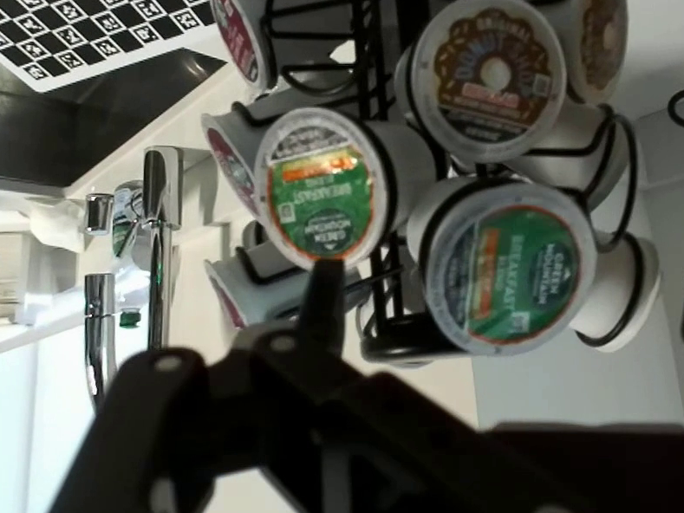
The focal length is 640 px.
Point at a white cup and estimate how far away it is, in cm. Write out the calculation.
Location: (345, 172)
Edges: (270, 236), (392, 123)
Apparent size = sqrt((392 - 270)^2 + (236 - 123)^2) = 166 px
Physical size ≈ 5.3 cm
Distance = focal length * physical size / apparent size = 640 * 5.3 / 166 = 20.4 cm
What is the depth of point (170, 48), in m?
0.511
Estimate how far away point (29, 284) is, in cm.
121.3
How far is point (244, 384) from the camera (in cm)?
11.1
